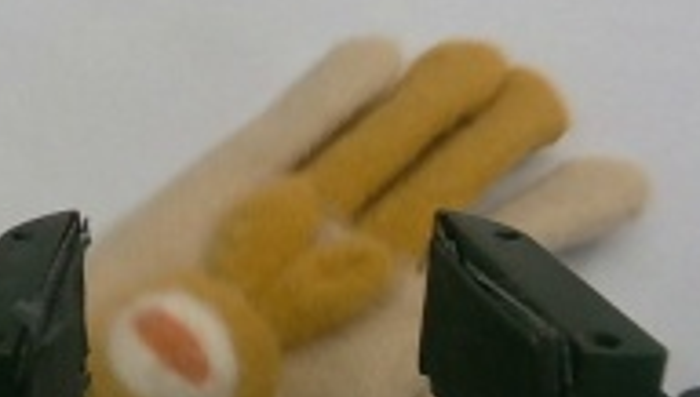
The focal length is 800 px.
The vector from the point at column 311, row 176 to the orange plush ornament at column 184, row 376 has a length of 6.2 centimeters.
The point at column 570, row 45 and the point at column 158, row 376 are 14.9 centimeters apart.
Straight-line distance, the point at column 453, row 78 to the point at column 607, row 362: 13.6 centimeters.
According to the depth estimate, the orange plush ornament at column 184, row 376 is 13.9 centimeters from the camera.
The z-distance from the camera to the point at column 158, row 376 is 13.8 centimeters.
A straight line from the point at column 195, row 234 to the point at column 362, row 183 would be 4.0 centimeters long.
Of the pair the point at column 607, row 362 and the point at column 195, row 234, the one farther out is the point at column 195, row 234.
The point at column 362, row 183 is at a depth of 18.5 centimeters.
